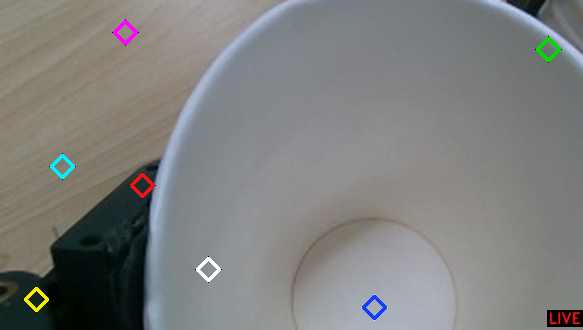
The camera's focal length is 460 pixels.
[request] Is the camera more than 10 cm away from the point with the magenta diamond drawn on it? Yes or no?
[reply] yes
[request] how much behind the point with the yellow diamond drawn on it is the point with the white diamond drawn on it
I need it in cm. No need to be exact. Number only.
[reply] 2
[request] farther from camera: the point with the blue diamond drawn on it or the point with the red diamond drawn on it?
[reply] point with the blue diamond drawn on it
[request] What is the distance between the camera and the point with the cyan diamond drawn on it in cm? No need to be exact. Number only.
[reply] 21
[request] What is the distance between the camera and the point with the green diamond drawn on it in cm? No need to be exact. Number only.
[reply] 8
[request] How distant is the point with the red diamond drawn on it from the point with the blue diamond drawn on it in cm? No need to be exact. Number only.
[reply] 9
